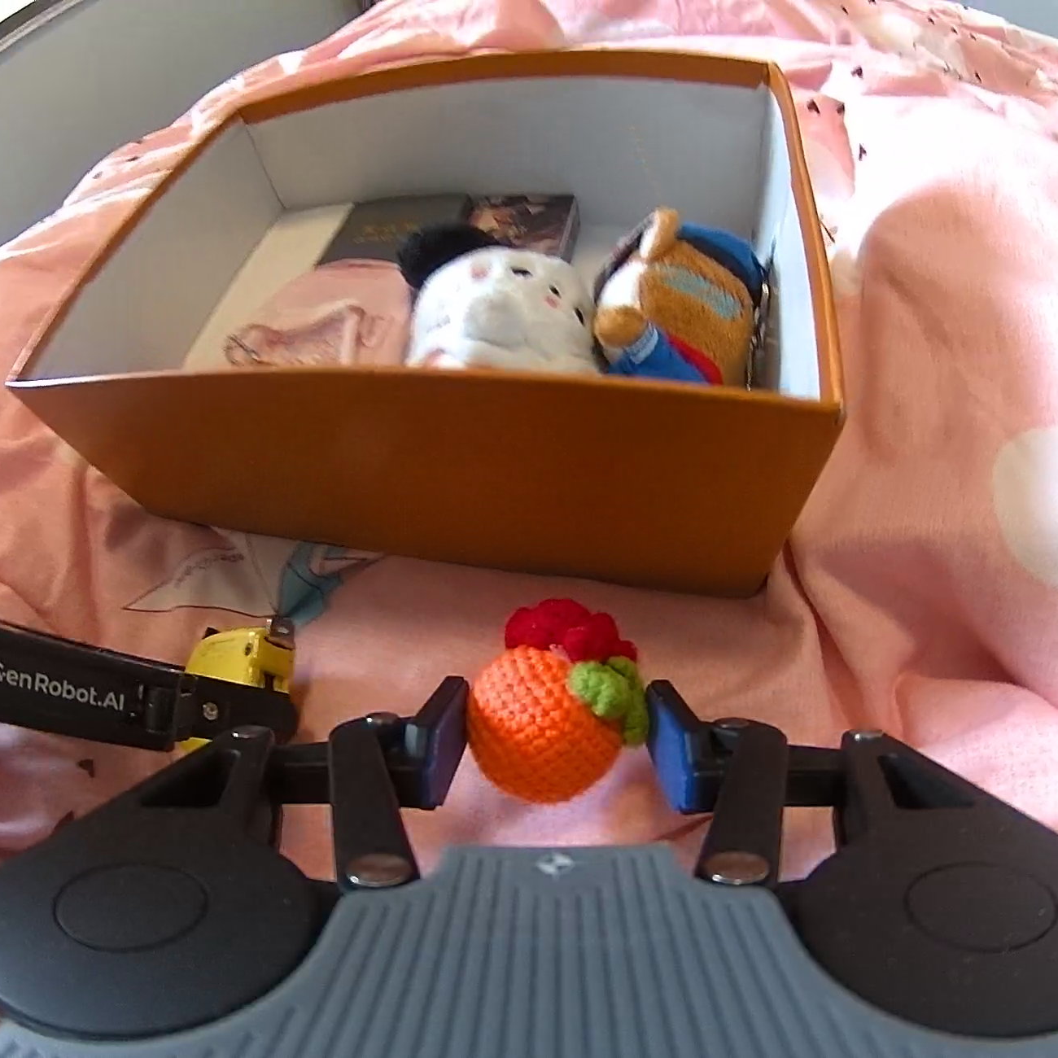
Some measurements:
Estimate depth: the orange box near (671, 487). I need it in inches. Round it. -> 6
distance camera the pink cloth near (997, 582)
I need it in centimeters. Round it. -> 15
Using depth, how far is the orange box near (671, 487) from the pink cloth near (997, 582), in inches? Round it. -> 4
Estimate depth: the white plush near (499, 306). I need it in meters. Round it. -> 0.20
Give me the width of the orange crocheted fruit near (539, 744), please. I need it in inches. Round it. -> 1
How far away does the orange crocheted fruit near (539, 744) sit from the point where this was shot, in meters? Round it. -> 0.12
